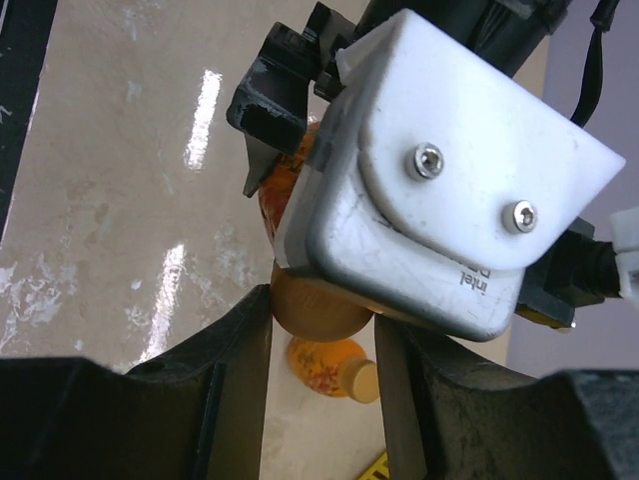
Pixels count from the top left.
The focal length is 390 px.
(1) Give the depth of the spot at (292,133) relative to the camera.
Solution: Roughly 0.111 meters
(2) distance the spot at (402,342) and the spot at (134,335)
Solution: Roughly 0.351 meters
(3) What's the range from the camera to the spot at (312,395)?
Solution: Roughly 0.473 meters
